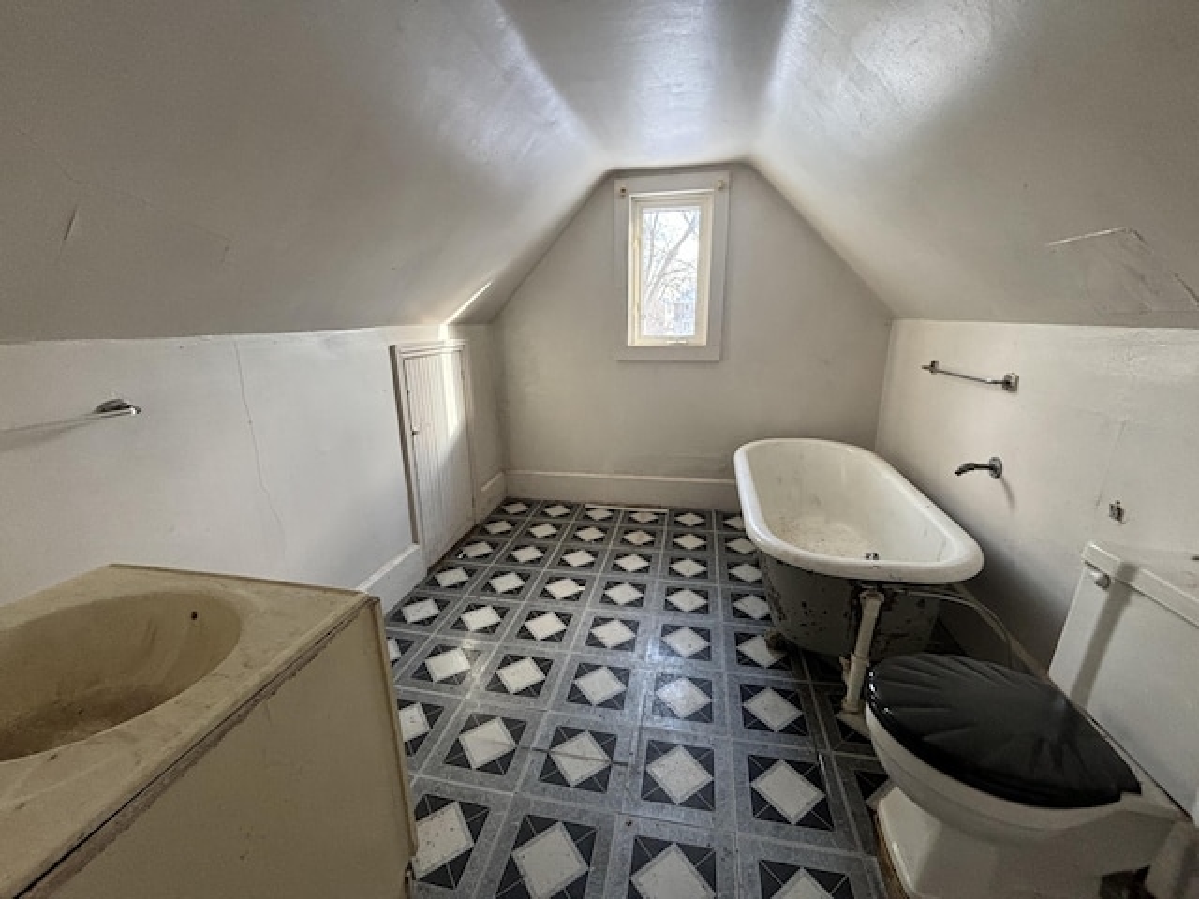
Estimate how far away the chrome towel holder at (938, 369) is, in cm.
168.8
